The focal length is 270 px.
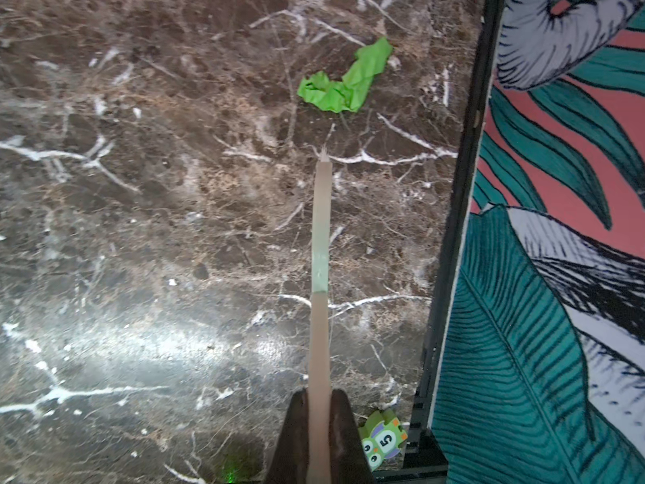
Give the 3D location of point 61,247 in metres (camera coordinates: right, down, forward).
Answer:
(-0.249, 0.005, 0.253)

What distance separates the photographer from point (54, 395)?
262 mm

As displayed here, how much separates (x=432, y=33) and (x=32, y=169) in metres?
0.430

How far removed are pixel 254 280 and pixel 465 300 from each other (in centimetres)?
30.6

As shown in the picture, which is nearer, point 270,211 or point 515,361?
point 270,211

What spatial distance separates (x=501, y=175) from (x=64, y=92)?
1.607 ft

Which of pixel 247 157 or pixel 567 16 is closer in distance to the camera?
pixel 247 157

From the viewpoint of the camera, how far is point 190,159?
0.898ft

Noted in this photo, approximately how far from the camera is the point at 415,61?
323mm

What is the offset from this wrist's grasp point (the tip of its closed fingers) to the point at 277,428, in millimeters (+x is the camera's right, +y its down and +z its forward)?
(-52, 161, 234)

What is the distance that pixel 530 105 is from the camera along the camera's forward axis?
34.7cm

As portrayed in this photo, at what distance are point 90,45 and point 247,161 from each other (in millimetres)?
161

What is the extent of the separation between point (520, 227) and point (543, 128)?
108mm

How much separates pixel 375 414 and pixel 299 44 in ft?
1.382

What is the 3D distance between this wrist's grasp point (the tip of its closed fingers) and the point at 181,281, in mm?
240

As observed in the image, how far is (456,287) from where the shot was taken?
42.1 centimetres

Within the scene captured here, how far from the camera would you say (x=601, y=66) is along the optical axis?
282 mm

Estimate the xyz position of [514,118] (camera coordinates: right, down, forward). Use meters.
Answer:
(0.248, -0.149, 0.364)

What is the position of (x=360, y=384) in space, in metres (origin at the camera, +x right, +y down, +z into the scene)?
(0.048, 0.173, 0.348)

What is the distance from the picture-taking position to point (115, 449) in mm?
281

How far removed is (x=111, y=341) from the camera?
27.1cm

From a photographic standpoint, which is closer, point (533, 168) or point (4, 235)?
point (4, 235)

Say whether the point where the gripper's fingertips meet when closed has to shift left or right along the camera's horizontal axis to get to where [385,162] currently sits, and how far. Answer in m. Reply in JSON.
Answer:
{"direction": "right", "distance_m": 0.078}

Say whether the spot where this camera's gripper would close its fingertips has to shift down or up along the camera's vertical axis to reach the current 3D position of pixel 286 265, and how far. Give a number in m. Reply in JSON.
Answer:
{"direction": "up", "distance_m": 0.028}

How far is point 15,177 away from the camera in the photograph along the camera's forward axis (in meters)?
0.239
